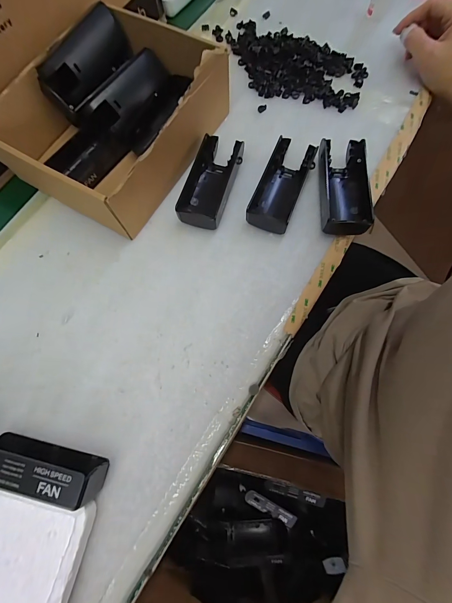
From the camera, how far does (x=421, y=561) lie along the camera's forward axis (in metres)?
0.149

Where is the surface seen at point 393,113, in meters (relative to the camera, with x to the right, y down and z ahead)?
(0.200, -0.223, 0.341)

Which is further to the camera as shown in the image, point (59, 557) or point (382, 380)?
point (382, 380)

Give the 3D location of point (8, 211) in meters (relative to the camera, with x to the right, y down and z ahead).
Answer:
(-0.288, -0.119, 0.379)

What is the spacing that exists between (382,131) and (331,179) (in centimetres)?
9.3

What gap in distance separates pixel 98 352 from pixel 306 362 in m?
0.310

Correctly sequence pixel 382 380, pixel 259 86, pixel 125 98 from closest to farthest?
1. pixel 382 380
2. pixel 125 98
3. pixel 259 86

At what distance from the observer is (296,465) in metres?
0.552

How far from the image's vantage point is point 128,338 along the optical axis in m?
0.279

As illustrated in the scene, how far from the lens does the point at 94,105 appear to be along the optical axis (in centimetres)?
31.1

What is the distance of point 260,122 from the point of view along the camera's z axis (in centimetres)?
35.2

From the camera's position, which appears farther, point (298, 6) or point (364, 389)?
point (298, 6)

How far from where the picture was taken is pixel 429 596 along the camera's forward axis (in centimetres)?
13.9

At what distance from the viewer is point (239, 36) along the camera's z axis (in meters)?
0.391

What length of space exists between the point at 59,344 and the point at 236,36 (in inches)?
17.89

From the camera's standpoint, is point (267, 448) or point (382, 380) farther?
point (267, 448)

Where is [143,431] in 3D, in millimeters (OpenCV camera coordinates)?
(-73, 115, 255)

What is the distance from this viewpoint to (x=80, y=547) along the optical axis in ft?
0.710

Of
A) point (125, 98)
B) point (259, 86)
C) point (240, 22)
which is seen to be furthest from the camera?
point (240, 22)

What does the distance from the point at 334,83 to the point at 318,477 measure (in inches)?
24.30

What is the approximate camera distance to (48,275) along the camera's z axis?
305 millimetres

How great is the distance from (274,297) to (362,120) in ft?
0.817

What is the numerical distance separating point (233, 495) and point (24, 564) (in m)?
0.425
